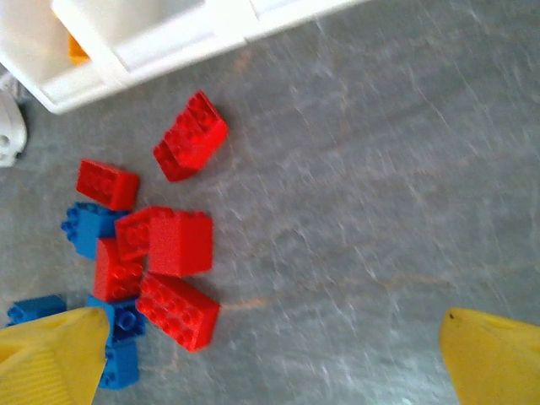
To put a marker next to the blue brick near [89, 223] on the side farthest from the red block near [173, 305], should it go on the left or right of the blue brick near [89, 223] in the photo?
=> left
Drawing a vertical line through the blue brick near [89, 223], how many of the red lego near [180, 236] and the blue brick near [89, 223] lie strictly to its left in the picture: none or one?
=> none
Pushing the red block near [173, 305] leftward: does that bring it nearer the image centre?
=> no
